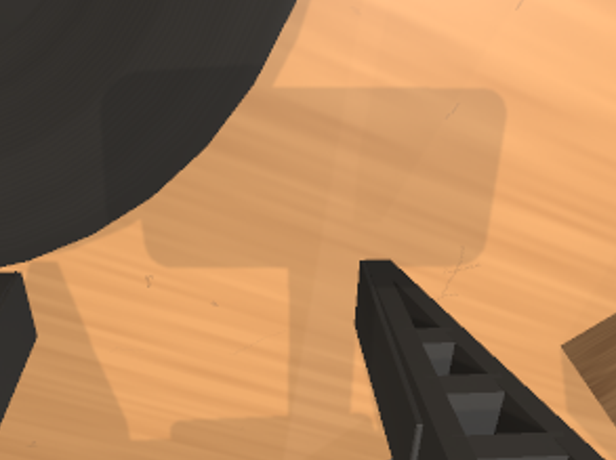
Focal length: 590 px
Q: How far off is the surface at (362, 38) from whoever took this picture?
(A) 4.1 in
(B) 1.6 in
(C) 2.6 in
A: A
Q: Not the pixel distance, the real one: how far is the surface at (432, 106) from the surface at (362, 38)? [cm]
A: 1.9 cm
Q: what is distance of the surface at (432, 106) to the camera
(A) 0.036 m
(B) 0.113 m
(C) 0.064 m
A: B
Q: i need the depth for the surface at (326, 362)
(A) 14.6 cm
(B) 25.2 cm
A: A
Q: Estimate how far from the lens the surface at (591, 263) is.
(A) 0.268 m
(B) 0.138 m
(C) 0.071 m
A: B
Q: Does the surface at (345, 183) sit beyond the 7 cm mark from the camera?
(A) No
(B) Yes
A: B
